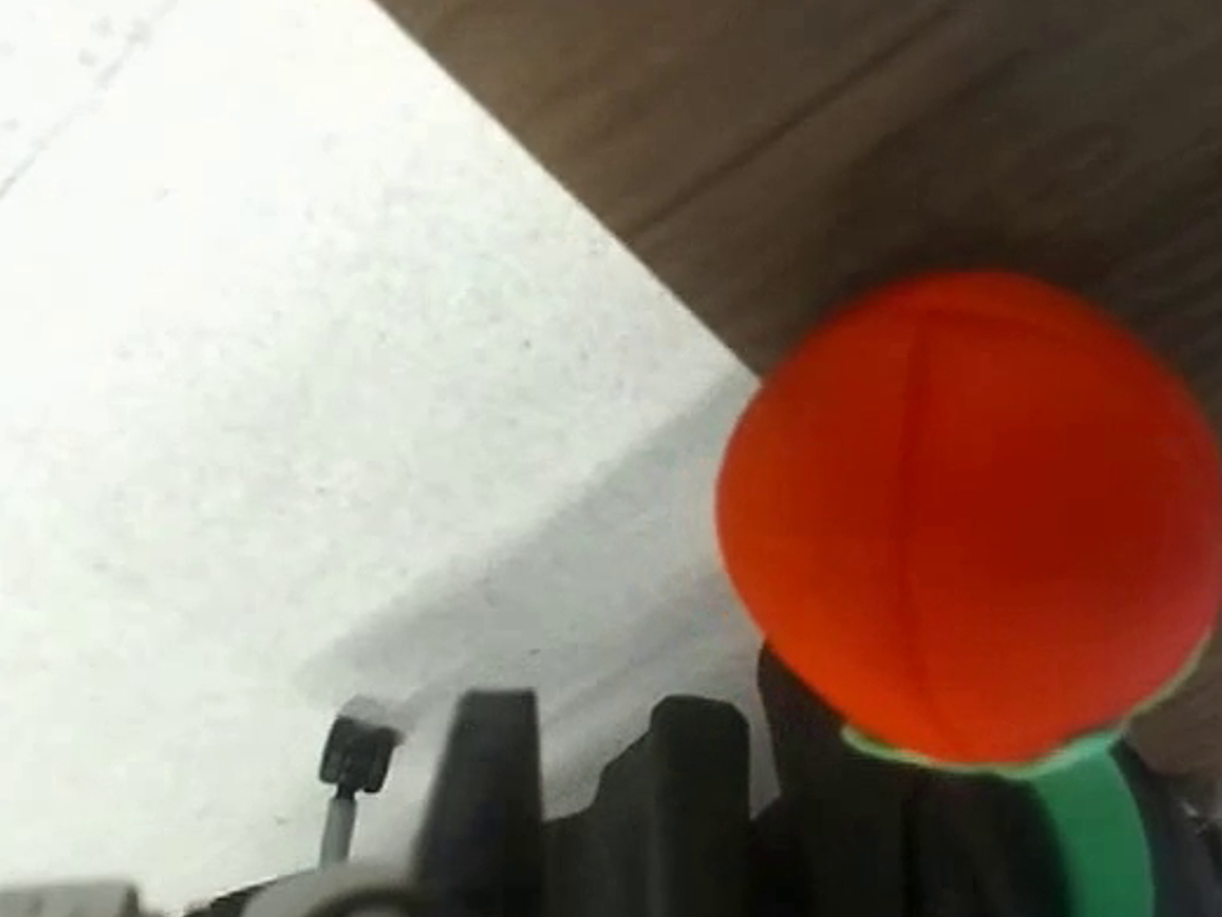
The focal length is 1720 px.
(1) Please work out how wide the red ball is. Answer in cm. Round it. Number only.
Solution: 5
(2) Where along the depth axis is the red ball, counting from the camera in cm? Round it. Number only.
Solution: 17
